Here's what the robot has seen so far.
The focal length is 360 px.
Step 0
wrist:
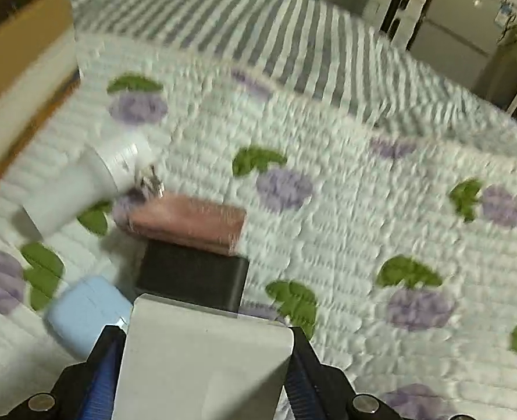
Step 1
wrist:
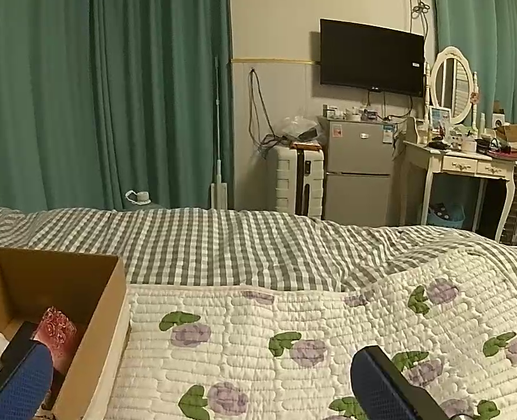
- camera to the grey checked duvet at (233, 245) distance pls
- Approximately 0.572m.
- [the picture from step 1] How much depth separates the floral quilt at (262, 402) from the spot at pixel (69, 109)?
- It's 1.467m deeper.
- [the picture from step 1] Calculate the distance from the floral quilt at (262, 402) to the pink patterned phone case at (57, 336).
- The distance is about 0.234m.
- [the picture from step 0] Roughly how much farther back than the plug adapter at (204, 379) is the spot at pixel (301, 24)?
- The spot at pixel (301, 24) sits 0.316m further back.
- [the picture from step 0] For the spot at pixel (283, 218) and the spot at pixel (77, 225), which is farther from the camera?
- That's the spot at pixel (283, 218).
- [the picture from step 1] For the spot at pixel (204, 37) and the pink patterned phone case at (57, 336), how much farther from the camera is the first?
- The spot at pixel (204, 37) sits 1.806m further back.
